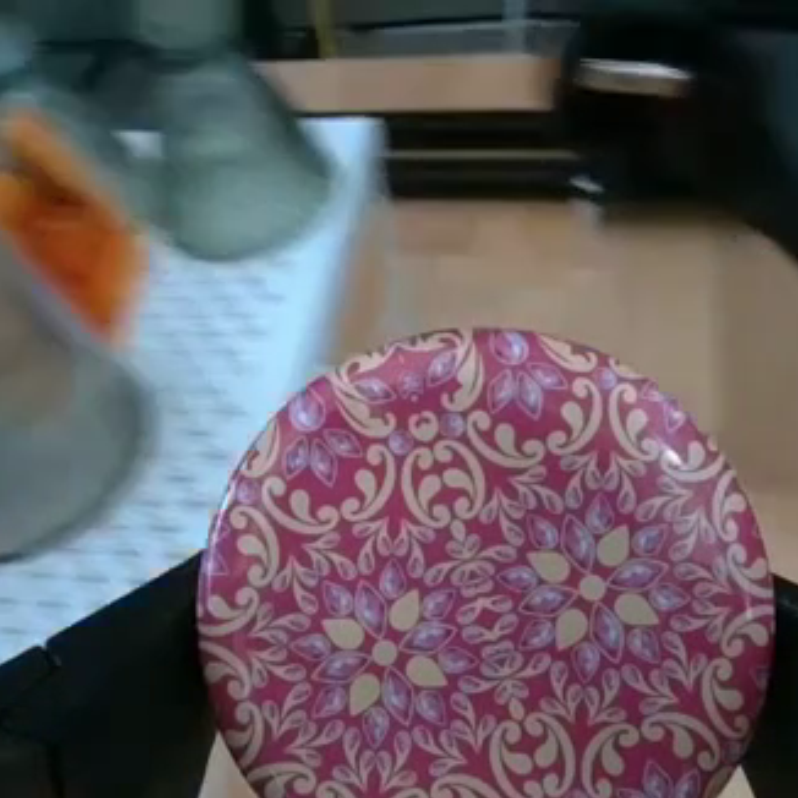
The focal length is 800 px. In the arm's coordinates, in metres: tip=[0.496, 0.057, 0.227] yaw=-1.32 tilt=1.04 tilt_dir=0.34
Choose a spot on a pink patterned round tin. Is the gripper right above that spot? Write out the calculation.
Pink patterned round tin: pixel (488, 600)
Going straight down, the gripper lands at: (464, 587)
Error right in the picture ≈ 0.004 m
Error up in the picture ≈ -0.014 m
Picture right, in the arm's axes = (cos(yaw), sin(yaw)) = (cos(-1.32), sin(-1.32)) = (0.248, -0.969)
Picture up, in the arm's axes = (-sin(yaw), cos(yaw)) = (0.969, 0.248)
Move = error right × picture right + error up × picture up = 0.004 × (0.248, -0.969) + (-0.014) × (0.969, 0.248) = (-0.013, -0.007) m
Target = tip + move = (0.496, 0.057) + (-0.013, -0.007) = (0.483, 0.050) m
Length of the move = √((-0.013)² + (-0.007)²) = 0.015 m
Lined up (within 0.02 m)? 0.015 < 0.02, so yes
